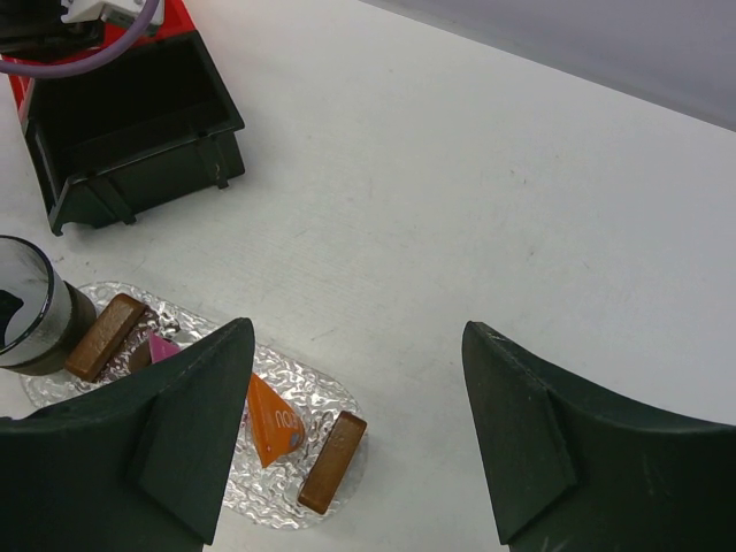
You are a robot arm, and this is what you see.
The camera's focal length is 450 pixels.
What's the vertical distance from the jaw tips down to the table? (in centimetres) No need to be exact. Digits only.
23
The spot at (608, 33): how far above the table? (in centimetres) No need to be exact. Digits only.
3
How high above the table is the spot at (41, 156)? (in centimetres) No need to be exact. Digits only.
4
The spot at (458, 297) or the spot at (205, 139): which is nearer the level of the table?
spot at (458, 297)
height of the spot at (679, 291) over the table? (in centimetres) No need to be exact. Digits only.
0
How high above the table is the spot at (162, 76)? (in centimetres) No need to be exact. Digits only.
5
